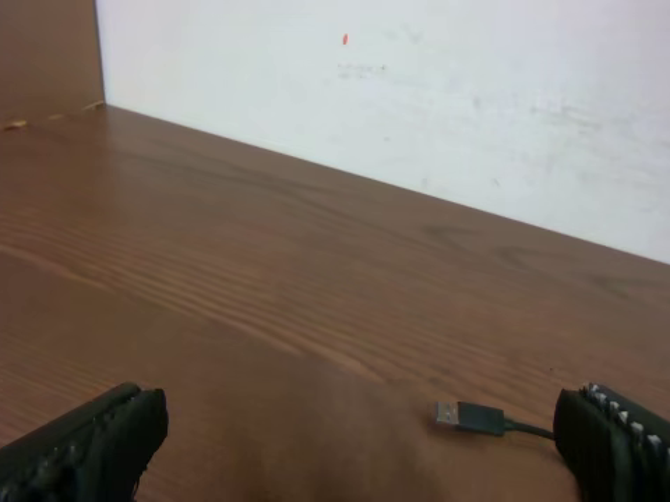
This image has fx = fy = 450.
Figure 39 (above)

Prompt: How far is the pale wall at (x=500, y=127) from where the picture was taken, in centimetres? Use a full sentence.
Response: The z-distance from the camera to the pale wall at (x=500, y=127) is 54.0 centimeters.

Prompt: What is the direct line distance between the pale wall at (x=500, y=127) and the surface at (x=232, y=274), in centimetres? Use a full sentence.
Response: The real-world distance between the pale wall at (x=500, y=127) and the surface at (x=232, y=274) is approximately 36.4 centimeters.

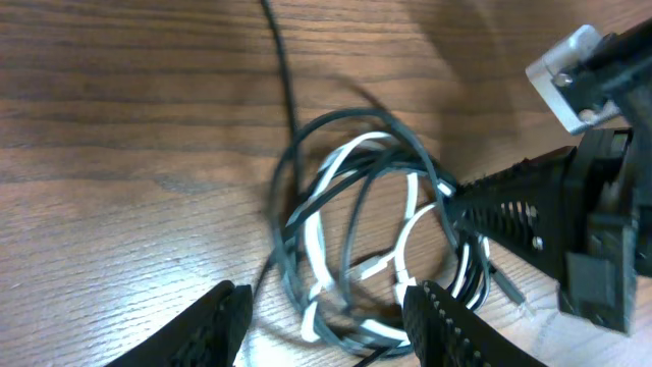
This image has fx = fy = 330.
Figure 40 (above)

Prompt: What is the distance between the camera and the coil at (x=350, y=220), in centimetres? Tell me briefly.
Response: The depth of the coil at (x=350, y=220) is 21.6 centimeters.

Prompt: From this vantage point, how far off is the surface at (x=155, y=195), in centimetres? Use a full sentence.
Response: The camera's distance to the surface at (x=155, y=195) comes out to 16.5 centimeters.

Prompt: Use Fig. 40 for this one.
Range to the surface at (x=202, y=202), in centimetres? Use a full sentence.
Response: The distance from the camera to the surface at (x=202, y=202) is 17.6 centimeters.

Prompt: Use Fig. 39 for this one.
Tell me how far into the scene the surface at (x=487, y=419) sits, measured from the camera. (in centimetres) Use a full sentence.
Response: The surface at (x=487, y=419) lies at roughly 25.0 centimeters from the camera.

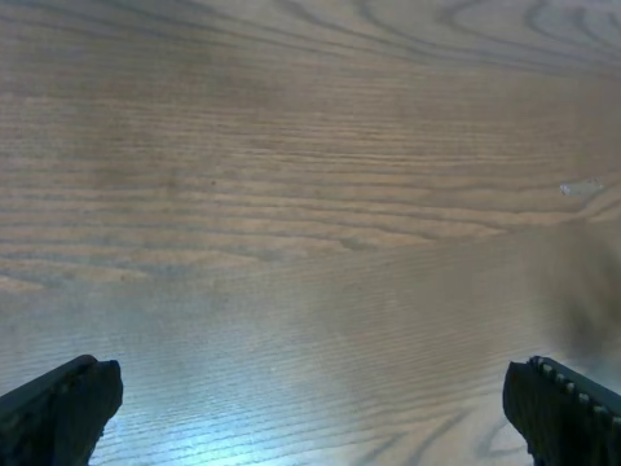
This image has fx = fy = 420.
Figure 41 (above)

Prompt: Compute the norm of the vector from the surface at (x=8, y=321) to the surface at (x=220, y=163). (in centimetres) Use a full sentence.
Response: Going straight from the surface at (x=8, y=321) to the surface at (x=220, y=163) covers 19.4 centimeters.

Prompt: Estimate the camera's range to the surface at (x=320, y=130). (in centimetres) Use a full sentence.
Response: The picture puts the surface at (x=320, y=130) at a depth of 39.8 centimeters.

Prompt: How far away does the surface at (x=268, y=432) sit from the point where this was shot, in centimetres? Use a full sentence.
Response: The picture puts the surface at (x=268, y=432) at a depth of 35.6 centimeters.

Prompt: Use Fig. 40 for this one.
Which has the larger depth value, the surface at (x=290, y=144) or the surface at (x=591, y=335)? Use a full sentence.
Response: Of the surface at (x=290, y=144) and the surface at (x=591, y=335), the one with the larger depth is the surface at (x=591, y=335).

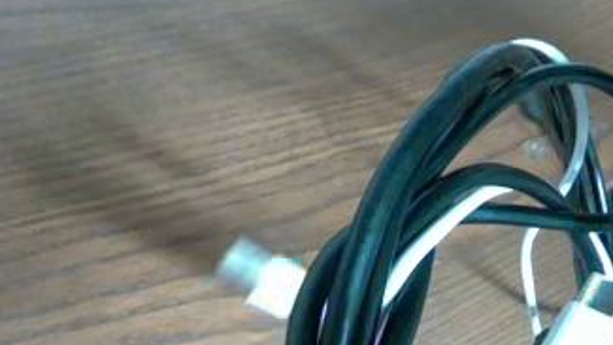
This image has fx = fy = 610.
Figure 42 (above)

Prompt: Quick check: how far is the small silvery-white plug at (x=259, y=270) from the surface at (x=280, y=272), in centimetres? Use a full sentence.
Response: The straight-line distance between the small silvery-white plug at (x=259, y=270) and the surface at (x=280, y=272) is 1.1 centimeters.

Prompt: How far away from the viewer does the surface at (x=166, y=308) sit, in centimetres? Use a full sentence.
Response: The camera sees the surface at (x=166, y=308) at a depth of 29.3 centimeters.

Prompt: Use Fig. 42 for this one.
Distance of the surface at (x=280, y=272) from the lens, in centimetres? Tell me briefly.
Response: The surface at (x=280, y=272) sits 31.8 centimeters from the camera.

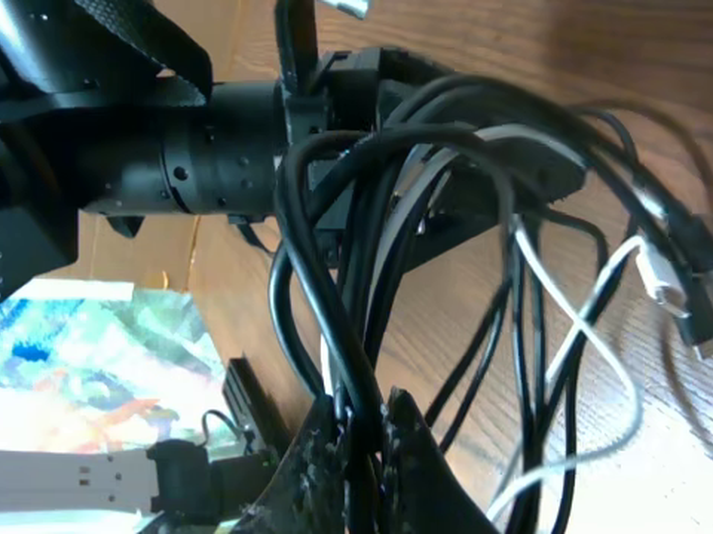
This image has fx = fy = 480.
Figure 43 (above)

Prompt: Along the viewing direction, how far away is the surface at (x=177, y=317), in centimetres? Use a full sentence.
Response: The distance between the lens and the surface at (x=177, y=317) is 105.1 centimeters.

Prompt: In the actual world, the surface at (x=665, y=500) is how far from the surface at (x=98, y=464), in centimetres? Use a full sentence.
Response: The surface at (x=665, y=500) and the surface at (x=98, y=464) are 45.0 centimeters apart.

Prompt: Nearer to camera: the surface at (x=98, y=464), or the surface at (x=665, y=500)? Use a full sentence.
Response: For the surface at (x=98, y=464) versus the surface at (x=665, y=500), closer to the camera is the surface at (x=665, y=500).

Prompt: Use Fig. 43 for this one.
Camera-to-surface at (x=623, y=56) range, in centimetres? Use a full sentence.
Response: The surface at (x=623, y=56) has a depth from the camera of 26.1 centimeters.

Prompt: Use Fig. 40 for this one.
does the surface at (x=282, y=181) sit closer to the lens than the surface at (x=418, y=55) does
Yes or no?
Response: yes

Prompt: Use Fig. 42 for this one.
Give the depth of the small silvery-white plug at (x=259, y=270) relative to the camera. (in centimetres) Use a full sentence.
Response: By my estimate, the small silvery-white plug at (x=259, y=270) is 31.4 centimeters from the camera.

